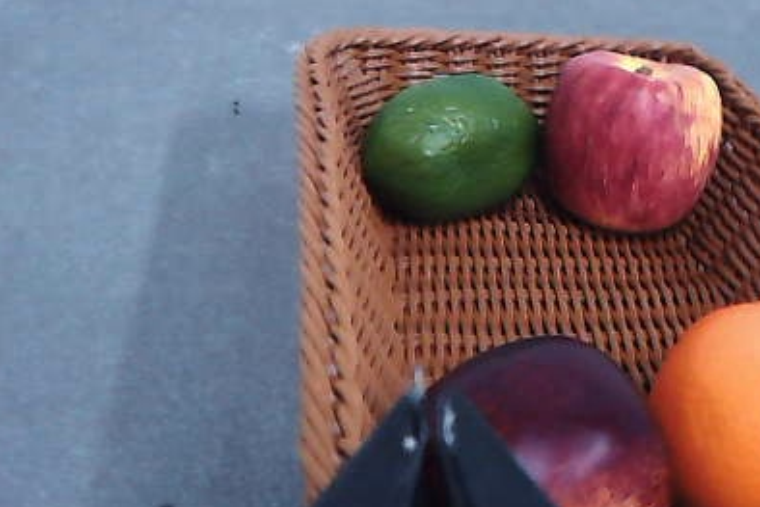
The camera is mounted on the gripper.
Can you estimate how wide the green lime-like fruit actually is?
(A) 155 mm
(B) 74 mm
(C) 323 mm

B

What's the minimum gripper opening that fits around the red-yellow apple at (635, 124)?
(A) 67 mm
(B) 35 mm

A

